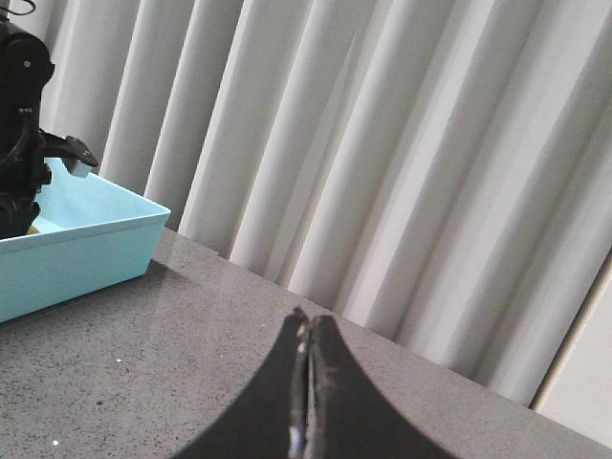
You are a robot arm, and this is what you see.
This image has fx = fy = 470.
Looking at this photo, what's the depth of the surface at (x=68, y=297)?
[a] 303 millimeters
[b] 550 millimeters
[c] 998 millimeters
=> b
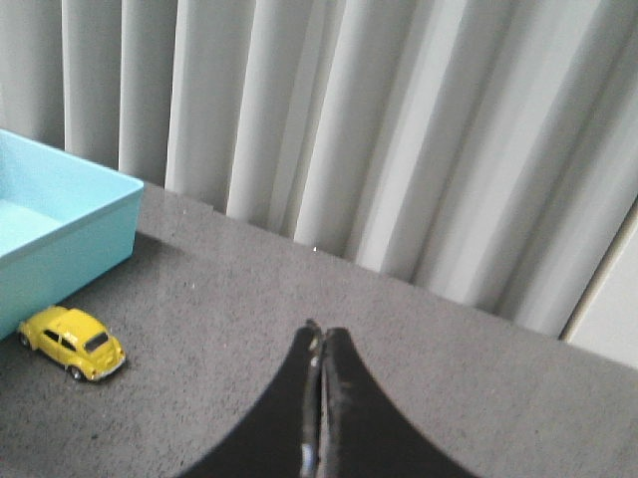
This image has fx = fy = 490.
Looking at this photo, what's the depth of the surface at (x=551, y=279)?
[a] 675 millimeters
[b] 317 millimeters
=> a
